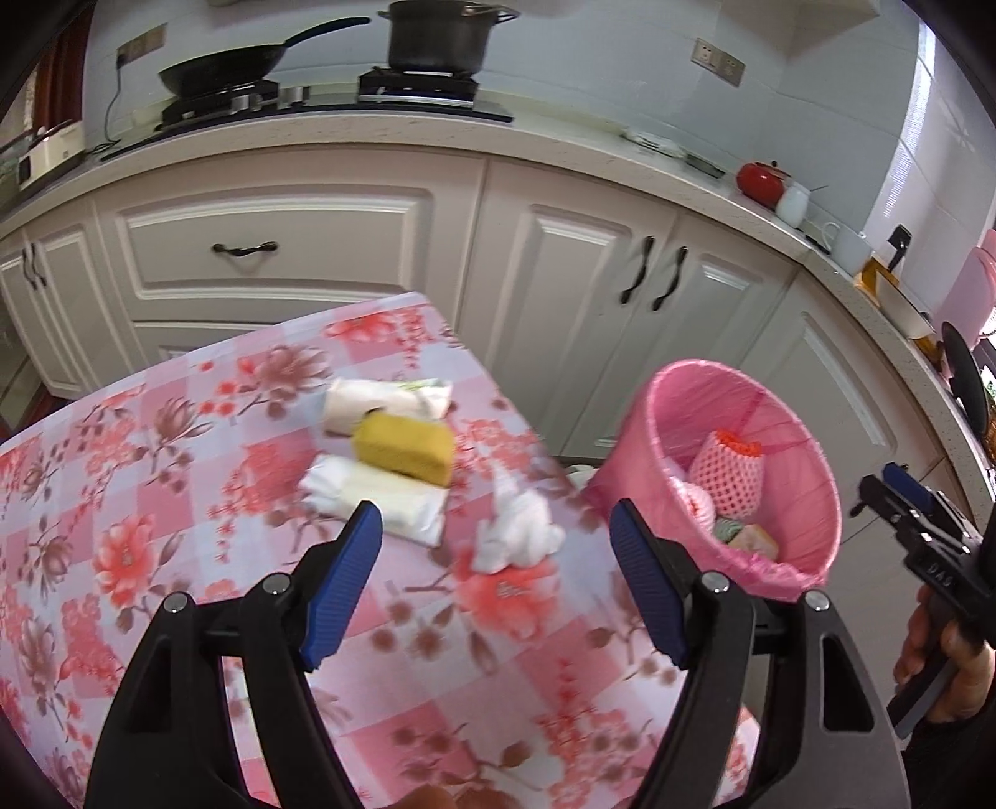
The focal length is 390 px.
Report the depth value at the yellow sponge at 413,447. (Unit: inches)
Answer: about 9.3 in
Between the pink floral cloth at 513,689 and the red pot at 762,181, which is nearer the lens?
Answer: the pink floral cloth
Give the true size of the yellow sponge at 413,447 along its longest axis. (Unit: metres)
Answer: about 0.067 m
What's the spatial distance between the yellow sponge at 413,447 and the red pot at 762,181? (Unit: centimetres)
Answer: about 102.2 cm
